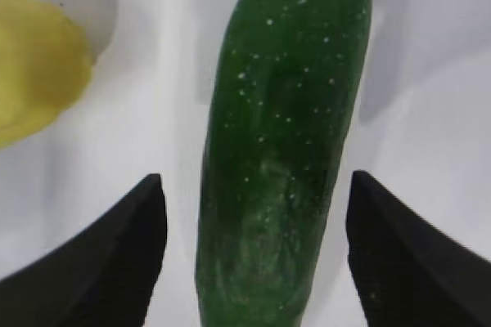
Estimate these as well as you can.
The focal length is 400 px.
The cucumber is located 2.2cm from the end effector's fingertips.
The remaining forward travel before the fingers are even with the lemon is 1.4cm.
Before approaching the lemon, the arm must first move 6.4cm left and 3.7cm up.
